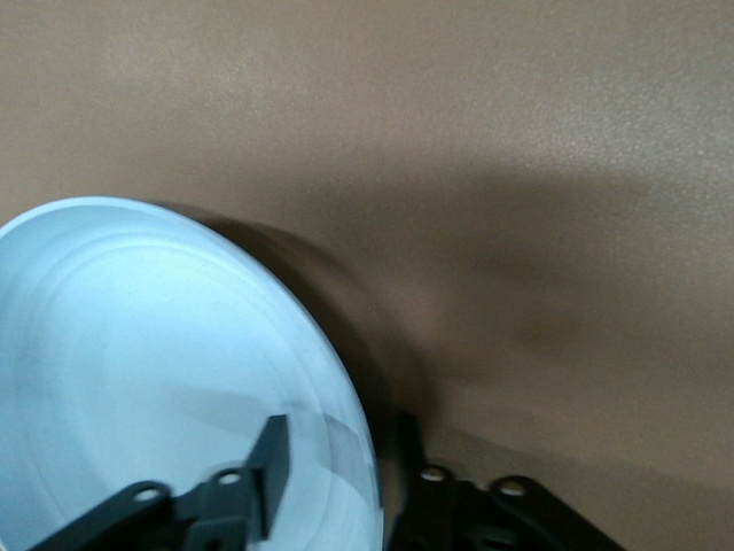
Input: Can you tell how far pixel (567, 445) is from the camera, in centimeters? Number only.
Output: 14
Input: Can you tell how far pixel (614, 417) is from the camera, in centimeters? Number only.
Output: 13
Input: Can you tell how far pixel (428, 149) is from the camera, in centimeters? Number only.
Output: 14
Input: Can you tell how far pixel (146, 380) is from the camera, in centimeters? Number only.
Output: 19
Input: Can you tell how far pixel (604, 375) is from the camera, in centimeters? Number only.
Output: 13
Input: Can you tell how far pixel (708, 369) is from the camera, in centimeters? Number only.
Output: 12
